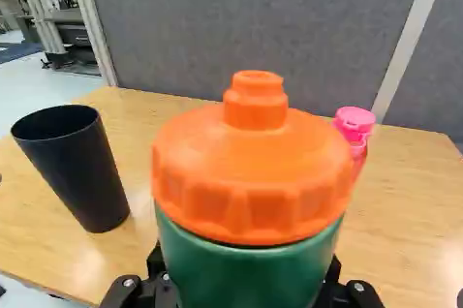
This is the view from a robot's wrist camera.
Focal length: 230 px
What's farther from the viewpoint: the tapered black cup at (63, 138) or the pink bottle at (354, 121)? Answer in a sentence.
Of the tapered black cup at (63, 138) and the pink bottle at (354, 121), the more distant from the viewpoint is the pink bottle.

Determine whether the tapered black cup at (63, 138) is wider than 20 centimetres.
No

